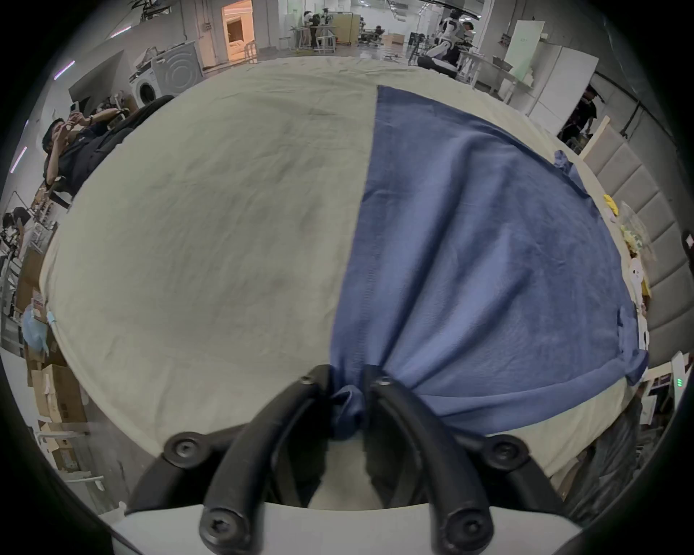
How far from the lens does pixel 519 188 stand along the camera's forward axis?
190mm

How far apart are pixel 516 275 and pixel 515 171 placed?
20.6 cm

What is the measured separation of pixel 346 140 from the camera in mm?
190

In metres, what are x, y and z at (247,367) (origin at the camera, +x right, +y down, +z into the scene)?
(-0.058, 0.052, 0.104)

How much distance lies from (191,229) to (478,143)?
360mm

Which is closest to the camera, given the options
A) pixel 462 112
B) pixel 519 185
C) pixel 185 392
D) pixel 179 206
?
pixel 185 392

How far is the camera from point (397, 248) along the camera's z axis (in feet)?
0.451

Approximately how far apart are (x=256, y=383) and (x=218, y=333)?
3.9 centimetres

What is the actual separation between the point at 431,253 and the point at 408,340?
0.063 meters

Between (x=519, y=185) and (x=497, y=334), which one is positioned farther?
(x=519, y=185)

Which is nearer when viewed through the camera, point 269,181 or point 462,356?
point 462,356

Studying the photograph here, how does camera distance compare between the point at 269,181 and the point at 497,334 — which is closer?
the point at 497,334

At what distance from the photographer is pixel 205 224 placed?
140 millimetres

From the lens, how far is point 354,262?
0.133 meters

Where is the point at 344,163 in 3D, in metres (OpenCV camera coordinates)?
(-0.002, -0.107, 0.173)

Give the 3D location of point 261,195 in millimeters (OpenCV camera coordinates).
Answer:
(-71, -69, 153)

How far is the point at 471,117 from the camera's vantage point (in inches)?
9.84

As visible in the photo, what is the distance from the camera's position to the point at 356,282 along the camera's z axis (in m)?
0.127

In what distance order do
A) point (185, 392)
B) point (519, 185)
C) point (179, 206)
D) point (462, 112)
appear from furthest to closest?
point (462, 112), point (519, 185), point (179, 206), point (185, 392)

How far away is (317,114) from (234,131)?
114 millimetres

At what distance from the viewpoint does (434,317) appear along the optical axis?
12.3cm

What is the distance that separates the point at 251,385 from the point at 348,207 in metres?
0.139

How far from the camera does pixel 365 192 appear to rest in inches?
6.22
